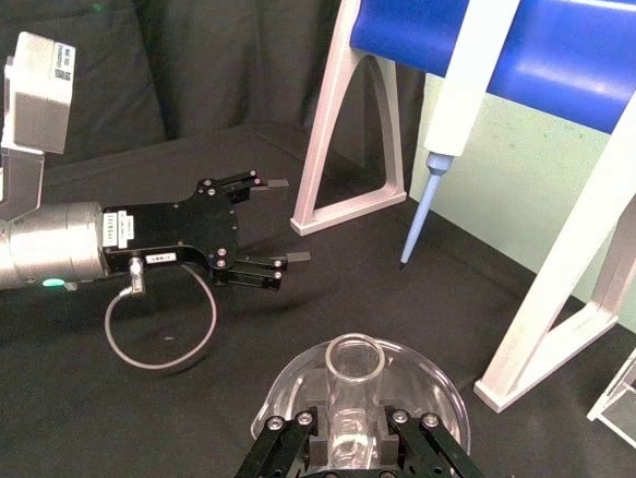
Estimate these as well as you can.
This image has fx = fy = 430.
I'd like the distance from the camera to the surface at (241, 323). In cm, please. ~40 cm
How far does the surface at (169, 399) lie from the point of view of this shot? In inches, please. ~13 in
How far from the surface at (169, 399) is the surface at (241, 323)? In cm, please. ~9 cm
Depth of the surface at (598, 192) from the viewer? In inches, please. ~10 in
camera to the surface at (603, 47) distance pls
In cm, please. ~25 cm
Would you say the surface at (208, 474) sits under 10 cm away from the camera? No
